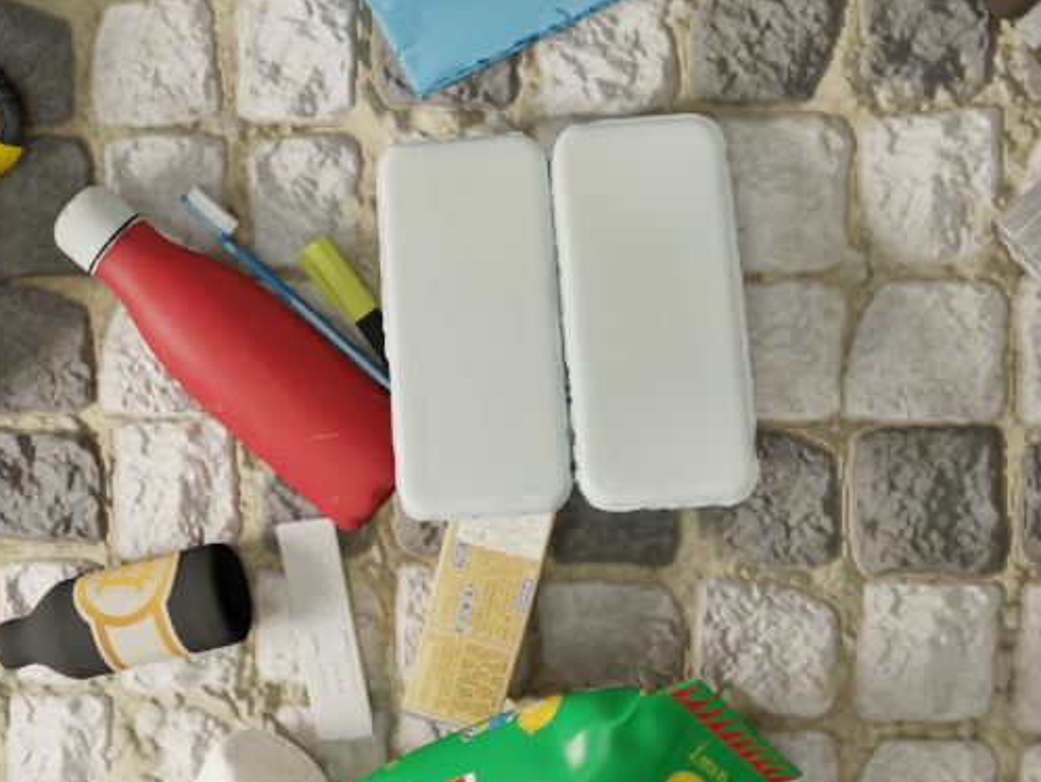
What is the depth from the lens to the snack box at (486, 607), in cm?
104.9
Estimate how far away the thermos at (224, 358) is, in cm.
105.7
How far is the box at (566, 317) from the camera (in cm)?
99.4
